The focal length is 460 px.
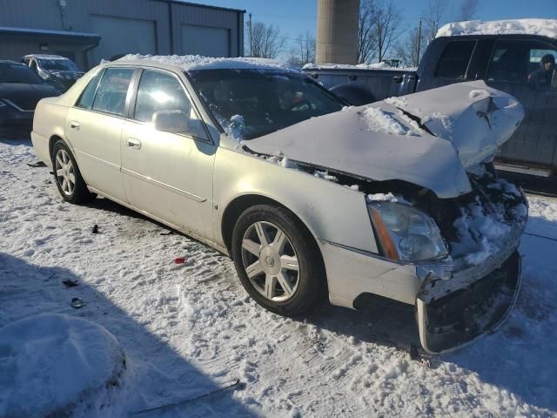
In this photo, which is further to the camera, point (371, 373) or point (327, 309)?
point (327, 309)

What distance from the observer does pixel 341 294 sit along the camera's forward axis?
2.66 metres

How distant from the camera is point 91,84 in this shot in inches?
186

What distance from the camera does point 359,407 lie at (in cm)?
230

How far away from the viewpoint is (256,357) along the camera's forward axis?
266cm

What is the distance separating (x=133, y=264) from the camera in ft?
12.3

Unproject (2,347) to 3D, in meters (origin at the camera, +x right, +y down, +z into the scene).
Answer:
(-1.40, 0.70, 2.34)

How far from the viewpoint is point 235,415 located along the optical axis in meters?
2.23

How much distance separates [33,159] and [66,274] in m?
4.70

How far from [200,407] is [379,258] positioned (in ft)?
3.85

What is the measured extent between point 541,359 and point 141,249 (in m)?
3.08

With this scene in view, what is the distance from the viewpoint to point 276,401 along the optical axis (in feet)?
7.66

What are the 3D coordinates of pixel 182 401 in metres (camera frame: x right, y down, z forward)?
(-0.48, 0.95, 2.30)

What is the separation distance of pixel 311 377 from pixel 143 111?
2.60 meters

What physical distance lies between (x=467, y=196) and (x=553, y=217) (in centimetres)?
249

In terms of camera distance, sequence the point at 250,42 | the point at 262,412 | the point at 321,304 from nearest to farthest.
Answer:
the point at 262,412 → the point at 321,304 → the point at 250,42

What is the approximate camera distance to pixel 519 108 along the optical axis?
3.38 m

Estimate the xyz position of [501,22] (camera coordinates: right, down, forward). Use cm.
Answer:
(299, -250, 621)

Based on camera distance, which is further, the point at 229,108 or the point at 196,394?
the point at 229,108

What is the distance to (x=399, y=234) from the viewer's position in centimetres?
246

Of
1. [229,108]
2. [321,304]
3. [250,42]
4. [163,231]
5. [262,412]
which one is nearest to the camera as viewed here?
[262,412]

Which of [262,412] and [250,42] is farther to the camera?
[250,42]

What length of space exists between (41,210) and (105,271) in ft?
6.05
